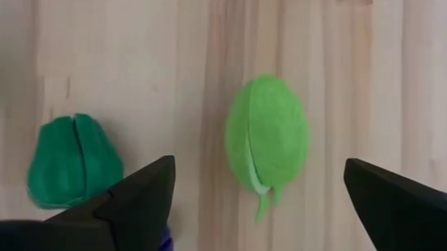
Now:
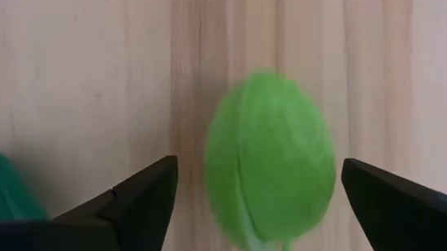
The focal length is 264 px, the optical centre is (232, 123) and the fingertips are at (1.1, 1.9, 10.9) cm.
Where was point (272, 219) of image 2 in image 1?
[269, 169]
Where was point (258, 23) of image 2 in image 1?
[265, 45]
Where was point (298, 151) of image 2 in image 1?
[288, 132]
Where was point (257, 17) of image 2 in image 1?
[264, 41]
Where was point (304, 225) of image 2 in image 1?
[288, 176]
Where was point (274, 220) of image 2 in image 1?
[270, 170]
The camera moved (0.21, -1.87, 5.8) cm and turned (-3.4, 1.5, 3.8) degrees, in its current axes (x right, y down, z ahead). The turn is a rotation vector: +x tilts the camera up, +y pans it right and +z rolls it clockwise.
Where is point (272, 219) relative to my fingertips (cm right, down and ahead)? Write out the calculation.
In image 1: (269, 169)
Lens distortion: small
Corrected for the turn = (269, 169) rotated by (3.4, -1.5, -3.8) degrees = (264, 151)
Disparity in y = 151 - 219 = -68 px
Pixels from centre = 151 - 123 = 28 px
Depth = (focal length * move down - pixels from centre * move ahead) / disparity = (264 * (-1.87) - 28 * 5.8) / (-68) = (-493.68 - 162.4) / (-68) = -656.08 / (-68) = 9.6 cm
Right of the camera = (x - centre x) * depth / focal length = (272 - 232) * 9.6 / 264 = 1.5 cm
Down from the camera = (y - centre y) * depth / focal length = (219 - 123) * 9.6 / 264 = 3.5 cm
From the fingertips = (right, down, depth) - fingertips = (1.5, 3.5, 9.6) - (1.1, 1.9, 10.9) = (0.4, 1.6, -1.3) cm
Would closing now pinch that exact spot? maybe
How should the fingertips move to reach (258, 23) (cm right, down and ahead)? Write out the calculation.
In image 1: (265, 45)
Lens distortion: small
Corrected for the turn = (265, 45) rotated by (3.4, -1.5, -3.8) degrees = (253, 26)
Disparity in x = 253 - 258 = -5 px, too small to triangulate
Estimated depth: about 12.1 cm
Right of the camera = (x - centre x) * depth / focal length = (258 - 232) * 12.1 / 264 = 1.2 cm
Down from the camera = (y - centre y) * depth / focal length = (23 - 123) * 12.1 / 264 = -4.6 cm
From the fingertips = (right, down, depth) - fingertips = (1.2, -4.6, 12.1) - (1.1, 1.9, 10.9) = (0.1, -6.5, 1.2) cm
Would closing now pinch that exact spot? no
